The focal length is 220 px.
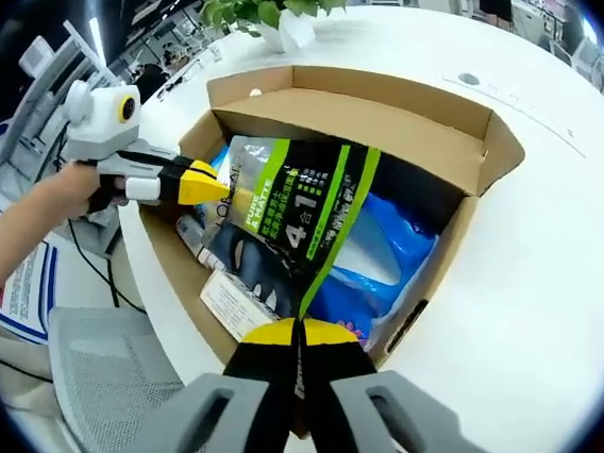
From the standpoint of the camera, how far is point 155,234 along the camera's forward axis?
0.192 m

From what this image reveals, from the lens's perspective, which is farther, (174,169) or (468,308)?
(174,169)

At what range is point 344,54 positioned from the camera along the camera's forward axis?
0.370 m

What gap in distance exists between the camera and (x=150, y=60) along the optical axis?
374.9 centimetres

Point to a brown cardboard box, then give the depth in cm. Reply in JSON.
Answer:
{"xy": [404, 130], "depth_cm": 16.1}

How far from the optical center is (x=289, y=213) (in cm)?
14.8

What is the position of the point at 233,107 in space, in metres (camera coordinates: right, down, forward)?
(-0.079, -0.138, 0.226)

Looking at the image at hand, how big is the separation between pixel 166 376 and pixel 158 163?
28.2cm

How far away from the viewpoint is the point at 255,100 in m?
0.249

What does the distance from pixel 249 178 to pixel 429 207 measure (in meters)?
0.139

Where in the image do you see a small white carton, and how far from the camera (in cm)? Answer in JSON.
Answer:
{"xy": [236, 305], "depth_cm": 14.2}

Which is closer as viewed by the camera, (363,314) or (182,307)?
(363,314)

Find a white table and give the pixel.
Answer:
[553,236]

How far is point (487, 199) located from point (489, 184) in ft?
0.382

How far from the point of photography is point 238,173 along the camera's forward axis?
0.627ft

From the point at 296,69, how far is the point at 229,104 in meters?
0.136

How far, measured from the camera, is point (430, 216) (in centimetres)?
13.0

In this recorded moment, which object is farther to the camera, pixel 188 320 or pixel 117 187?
pixel 188 320

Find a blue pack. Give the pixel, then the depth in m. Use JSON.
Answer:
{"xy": [378, 252], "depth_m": 0.130}

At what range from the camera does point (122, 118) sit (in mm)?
140

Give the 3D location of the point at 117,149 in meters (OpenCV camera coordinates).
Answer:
(-0.183, -0.075, 0.156)
